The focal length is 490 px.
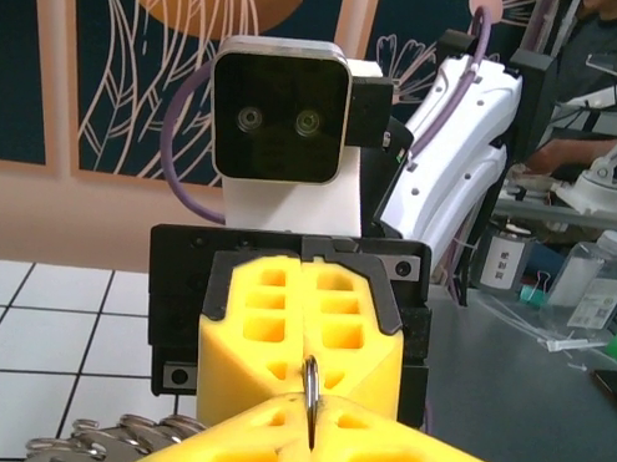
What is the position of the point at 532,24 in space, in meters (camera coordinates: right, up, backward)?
(0.287, 0.264, -0.635)

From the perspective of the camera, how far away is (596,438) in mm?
559

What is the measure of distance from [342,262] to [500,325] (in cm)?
65.2

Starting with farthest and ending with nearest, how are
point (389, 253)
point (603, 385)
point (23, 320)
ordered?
point (603, 385) > point (23, 320) > point (389, 253)

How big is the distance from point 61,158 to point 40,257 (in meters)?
0.154

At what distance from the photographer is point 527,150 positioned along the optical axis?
17.12 inches

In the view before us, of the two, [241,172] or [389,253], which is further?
[389,253]

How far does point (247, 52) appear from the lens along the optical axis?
0.466ft

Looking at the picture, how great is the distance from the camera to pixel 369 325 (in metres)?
0.122

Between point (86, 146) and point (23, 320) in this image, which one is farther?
point (86, 146)

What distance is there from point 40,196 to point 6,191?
0.139ft

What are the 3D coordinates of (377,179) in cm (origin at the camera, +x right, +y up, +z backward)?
(3.5, 2.6, -25.2)

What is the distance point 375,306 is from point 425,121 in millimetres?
267

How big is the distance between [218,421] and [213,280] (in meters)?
0.038

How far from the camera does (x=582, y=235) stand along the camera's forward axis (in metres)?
1.247

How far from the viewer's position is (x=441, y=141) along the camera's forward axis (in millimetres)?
356

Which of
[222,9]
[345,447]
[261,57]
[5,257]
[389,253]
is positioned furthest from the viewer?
[5,257]

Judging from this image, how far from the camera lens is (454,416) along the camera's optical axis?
0.545m

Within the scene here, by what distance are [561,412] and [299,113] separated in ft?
1.928

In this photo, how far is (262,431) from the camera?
7.5 cm

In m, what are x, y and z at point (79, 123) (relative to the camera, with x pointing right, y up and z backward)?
(-0.296, 0.138, -0.631)

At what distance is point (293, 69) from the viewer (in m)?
0.145

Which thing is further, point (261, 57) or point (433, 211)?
point (433, 211)
